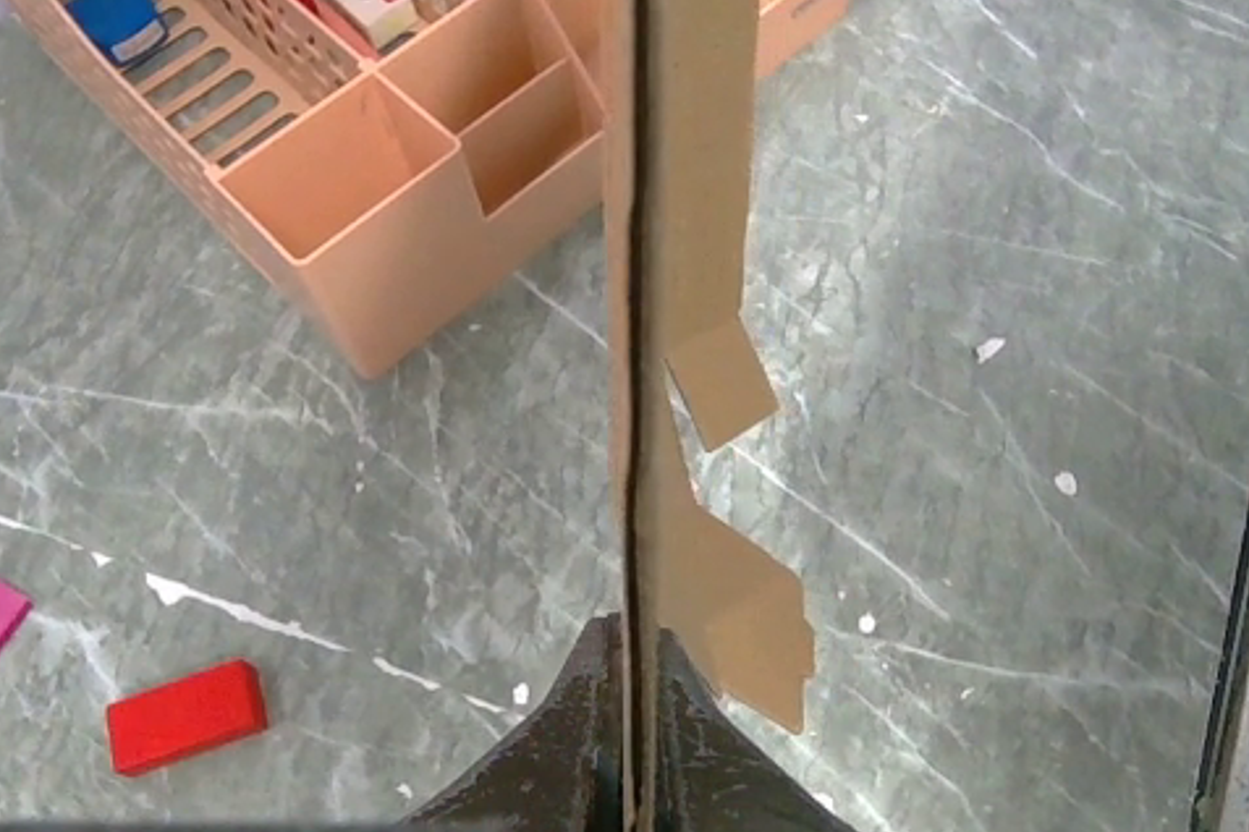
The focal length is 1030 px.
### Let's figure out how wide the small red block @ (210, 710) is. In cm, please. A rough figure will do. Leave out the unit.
3

